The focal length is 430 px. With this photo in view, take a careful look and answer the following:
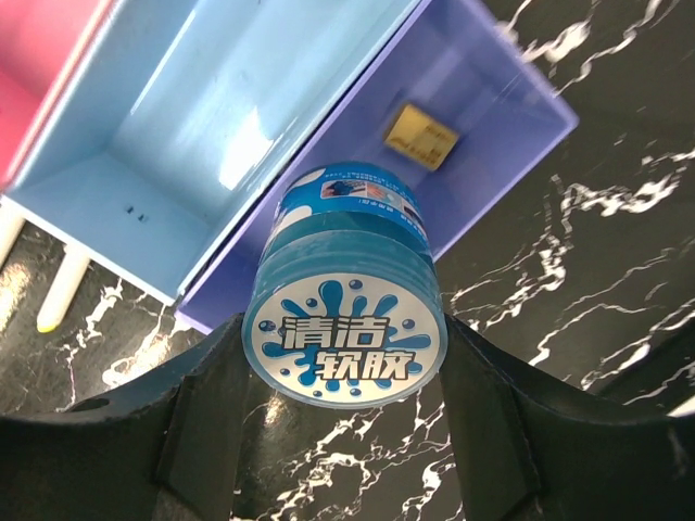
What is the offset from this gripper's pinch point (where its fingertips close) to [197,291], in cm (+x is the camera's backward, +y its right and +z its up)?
(-3.6, -6.6, 0.8)

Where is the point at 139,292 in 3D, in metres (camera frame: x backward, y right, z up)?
(-0.269, -0.135, -0.017)

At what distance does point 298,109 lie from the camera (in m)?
0.217

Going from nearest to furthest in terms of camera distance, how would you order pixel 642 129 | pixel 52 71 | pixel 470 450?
pixel 470 450 < pixel 52 71 < pixel 642 129

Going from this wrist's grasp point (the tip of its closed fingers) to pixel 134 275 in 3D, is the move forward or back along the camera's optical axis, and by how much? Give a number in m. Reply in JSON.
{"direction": "forward", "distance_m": 0.029}

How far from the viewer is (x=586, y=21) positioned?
20.7 cm

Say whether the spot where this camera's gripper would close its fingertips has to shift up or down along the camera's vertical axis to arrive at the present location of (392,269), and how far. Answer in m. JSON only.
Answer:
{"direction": "up", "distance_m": 0.018}

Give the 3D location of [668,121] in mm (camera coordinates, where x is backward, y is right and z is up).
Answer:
(-231, 174, 79)

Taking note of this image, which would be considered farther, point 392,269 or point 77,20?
point 77,20

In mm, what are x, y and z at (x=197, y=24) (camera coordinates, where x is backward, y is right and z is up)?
(-199, -73, 114)

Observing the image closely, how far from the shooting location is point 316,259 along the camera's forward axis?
0.116 meters

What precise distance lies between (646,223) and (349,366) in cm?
23.2

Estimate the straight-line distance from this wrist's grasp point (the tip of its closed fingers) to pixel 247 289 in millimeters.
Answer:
100

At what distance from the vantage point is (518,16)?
8.10 inches

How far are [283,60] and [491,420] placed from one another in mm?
189

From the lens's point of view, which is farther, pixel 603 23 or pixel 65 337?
pixel 65 337

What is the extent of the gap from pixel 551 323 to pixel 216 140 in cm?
24.3

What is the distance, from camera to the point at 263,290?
117mm

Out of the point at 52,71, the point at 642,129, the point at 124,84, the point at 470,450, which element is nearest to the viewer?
the point at 470,450

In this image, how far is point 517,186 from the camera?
246mm

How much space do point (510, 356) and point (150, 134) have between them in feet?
0.676

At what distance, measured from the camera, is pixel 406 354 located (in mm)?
125

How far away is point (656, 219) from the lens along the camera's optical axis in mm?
258

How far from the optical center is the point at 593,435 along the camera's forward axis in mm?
51

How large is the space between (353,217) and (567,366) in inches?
9.95

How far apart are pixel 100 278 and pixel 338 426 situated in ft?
0.652

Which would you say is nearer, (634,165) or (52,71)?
(52,71)
